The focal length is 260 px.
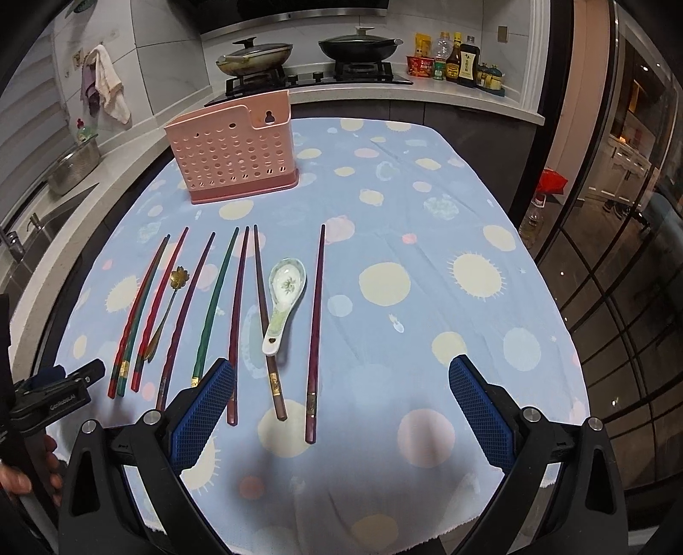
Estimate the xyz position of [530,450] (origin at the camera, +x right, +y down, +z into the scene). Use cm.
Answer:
(5.2, 4.5, 4.9)

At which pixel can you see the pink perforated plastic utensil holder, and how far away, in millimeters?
(233, 156), 318 millimeters

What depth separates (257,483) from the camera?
149 mm

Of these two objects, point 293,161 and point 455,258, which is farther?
point 293,161

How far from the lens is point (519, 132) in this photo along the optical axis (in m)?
0.732

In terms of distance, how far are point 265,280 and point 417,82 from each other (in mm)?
999

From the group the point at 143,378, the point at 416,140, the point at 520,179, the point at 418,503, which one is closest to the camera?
the point at 418,503

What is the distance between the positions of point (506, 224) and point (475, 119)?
0.687 metres

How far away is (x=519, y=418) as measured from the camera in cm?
6.3

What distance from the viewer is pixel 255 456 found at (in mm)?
163

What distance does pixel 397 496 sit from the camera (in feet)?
0.466

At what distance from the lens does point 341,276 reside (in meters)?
0.268

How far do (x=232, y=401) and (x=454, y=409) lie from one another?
17.9 centimetres

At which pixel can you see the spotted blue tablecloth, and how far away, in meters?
[384, 239], 0.299 meters

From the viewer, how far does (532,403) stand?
17.5 cm

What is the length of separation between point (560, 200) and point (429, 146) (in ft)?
6.923

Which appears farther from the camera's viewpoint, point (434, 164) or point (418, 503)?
point (434, 164)

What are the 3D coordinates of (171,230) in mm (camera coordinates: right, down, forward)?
(-259, -85, 332)

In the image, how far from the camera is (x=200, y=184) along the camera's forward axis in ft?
1.146
